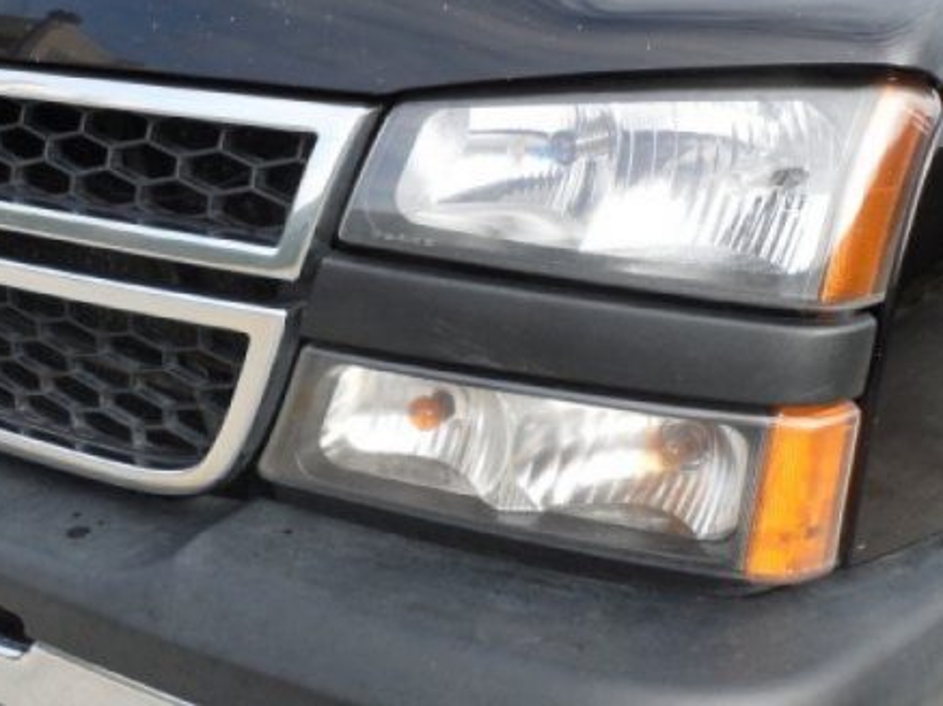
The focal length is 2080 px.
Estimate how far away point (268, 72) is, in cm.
193.3
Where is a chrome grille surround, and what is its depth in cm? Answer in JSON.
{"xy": [29, 221], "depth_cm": 206.8}
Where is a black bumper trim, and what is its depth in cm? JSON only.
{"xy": [370, 596], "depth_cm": 184.1}
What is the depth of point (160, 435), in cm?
207.2
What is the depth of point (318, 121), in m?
1.91
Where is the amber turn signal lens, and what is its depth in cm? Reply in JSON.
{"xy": [881, 195], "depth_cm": 177.4}
